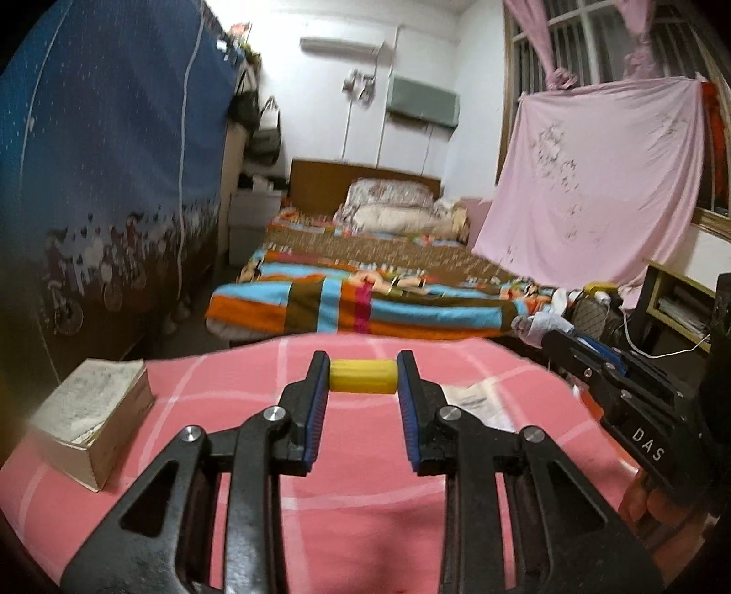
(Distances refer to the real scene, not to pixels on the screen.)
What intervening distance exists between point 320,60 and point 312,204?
1.49 m

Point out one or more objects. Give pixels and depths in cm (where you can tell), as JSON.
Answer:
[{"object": "pink checked table cover", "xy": [356, 462], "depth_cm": 17.3}, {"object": "blue fabric wardrobe", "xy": [105, 183]}, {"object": "thick worn book", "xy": [98, 411]}, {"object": "striped blanket", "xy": [365, 301], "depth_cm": 67.0}, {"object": "short yellow ribbed cylinder", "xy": [363, 375], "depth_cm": 10.9}]

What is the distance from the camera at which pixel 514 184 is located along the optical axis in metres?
1.57

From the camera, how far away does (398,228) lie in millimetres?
2011

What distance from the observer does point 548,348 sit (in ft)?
0.45

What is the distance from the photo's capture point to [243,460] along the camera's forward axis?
5.3 cm

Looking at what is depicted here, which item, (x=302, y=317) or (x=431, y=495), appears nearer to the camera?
(x=431, y=495)

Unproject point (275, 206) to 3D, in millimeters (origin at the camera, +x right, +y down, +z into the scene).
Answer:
(-654, -653, 2029)

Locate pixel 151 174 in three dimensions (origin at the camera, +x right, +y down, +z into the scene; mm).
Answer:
(-731, -409, 720)

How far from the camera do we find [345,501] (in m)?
0.14

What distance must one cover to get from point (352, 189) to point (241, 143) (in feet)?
3.44

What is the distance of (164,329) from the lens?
1.05 m

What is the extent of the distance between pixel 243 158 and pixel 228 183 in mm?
476

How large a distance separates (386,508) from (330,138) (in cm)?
269.5

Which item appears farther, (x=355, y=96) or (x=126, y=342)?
(x=355, y=96)

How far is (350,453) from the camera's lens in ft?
0.59

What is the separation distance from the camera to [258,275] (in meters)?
0.85

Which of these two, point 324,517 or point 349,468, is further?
point 349,468
